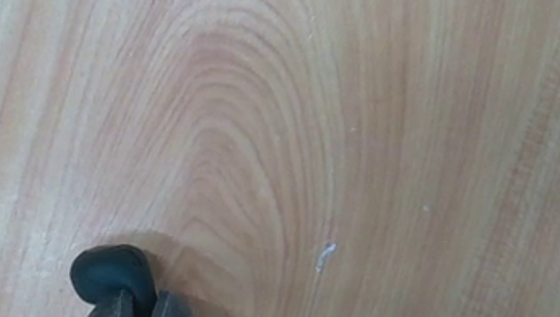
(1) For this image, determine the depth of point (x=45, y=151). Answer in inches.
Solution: 6.1 in
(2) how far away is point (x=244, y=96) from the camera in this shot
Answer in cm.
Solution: 15.3 cm
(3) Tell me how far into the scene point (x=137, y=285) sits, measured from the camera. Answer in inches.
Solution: 5.8 in
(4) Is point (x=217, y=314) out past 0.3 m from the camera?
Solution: no
